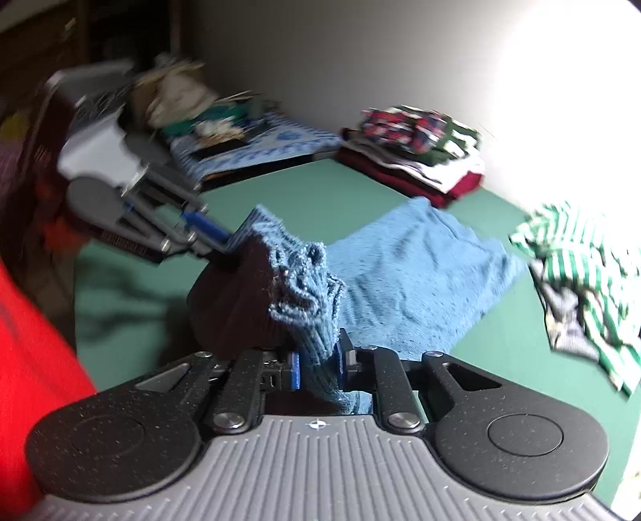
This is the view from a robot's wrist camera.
<question>Estimate depth: pixel 521,158. [centimeters]</question>
<answer>49.1 centimeters</answer>
<question>Estimate depth: pixel 442,435. [centimeters]</question>
<answer>4.6 centimeters</answer>
<question>Estimate depth: pixel 332,117. [centimeters]</question>
<answer>89.9 centimeters</answer>
<question>Estimate depth: pixel 349,156. [centimeters]</question>
<answer>60.4 centimeters</answer>
<question>Estimate depth: pixel 445,29. [centimeters]</question>
<answer>48.1 centimeters</answer>
